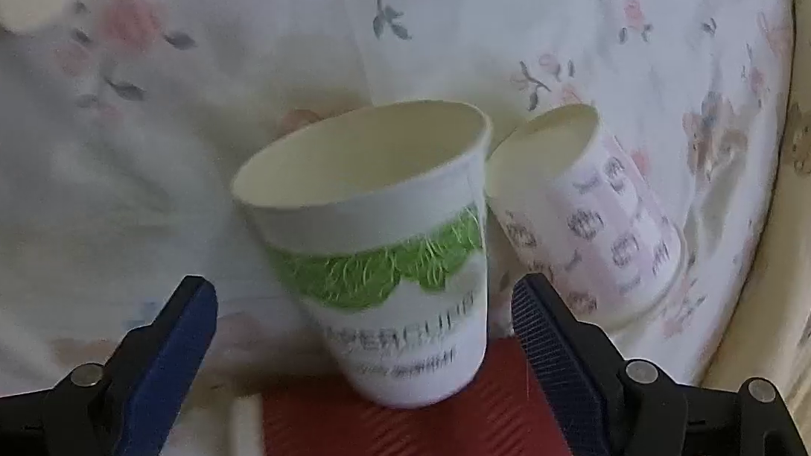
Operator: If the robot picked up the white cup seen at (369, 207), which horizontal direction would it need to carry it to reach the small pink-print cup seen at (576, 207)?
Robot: Right.
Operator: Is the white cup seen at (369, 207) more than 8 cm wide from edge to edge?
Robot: No.
